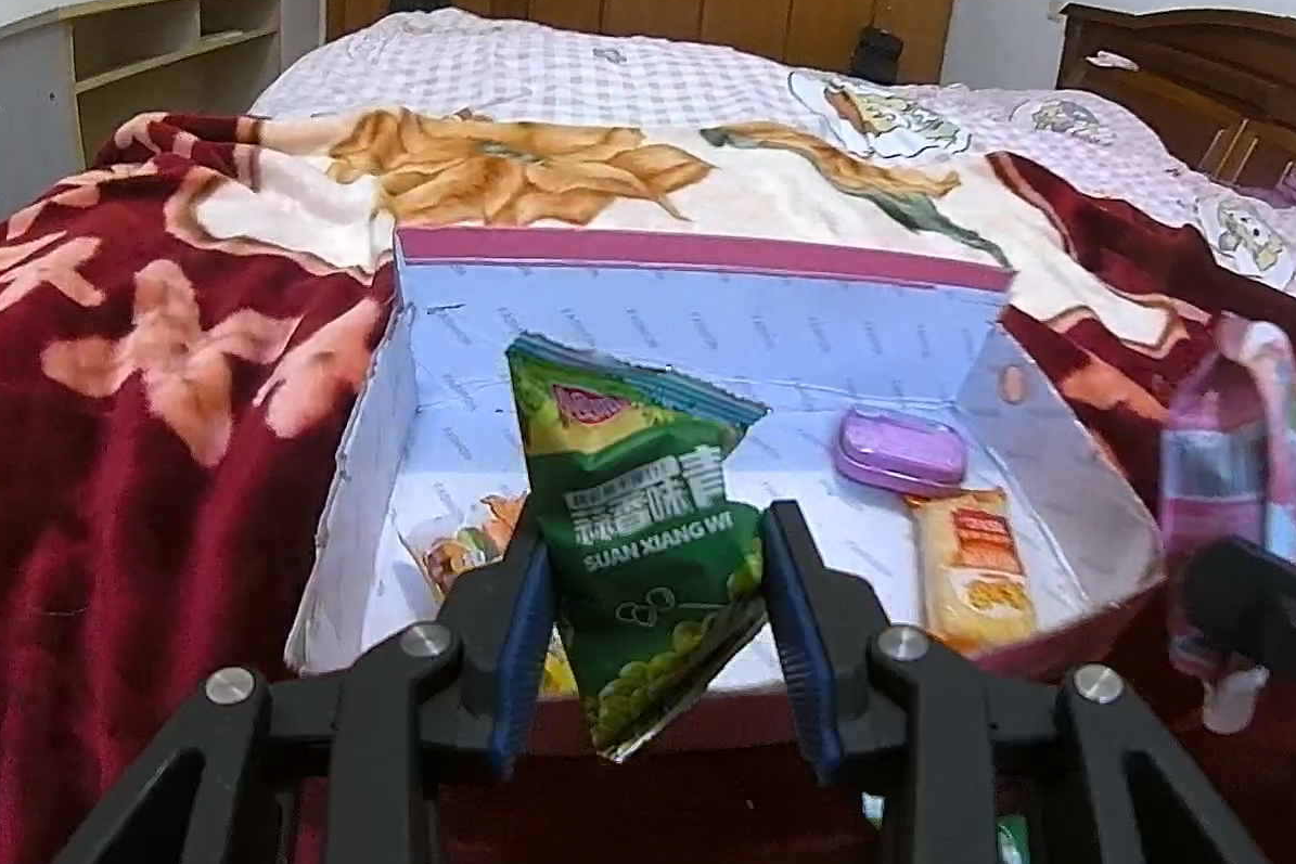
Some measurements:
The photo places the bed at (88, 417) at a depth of 0.224 metres.
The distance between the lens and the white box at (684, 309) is 0.276 metres.
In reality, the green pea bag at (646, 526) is 0.035 metres wide.
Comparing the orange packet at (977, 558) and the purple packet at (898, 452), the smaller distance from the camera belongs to the orange packet.
